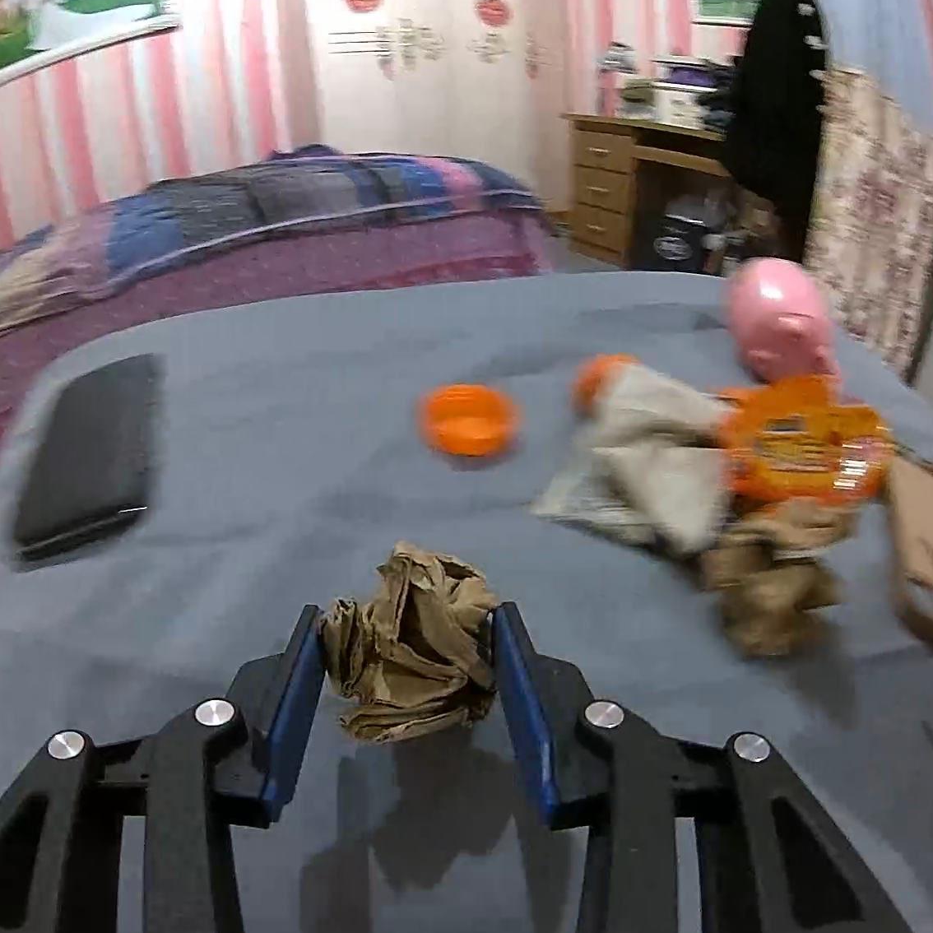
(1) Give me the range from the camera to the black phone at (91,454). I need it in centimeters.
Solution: 23 centimeters
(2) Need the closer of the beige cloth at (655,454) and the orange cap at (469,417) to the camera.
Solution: the beige cloth
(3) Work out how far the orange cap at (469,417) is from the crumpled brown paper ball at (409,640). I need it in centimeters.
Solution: 15 centimeters
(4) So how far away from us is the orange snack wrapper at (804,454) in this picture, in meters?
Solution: 0.18 meters
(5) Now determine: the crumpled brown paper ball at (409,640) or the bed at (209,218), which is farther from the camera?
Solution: the bed
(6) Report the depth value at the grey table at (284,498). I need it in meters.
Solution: 0.21 meters
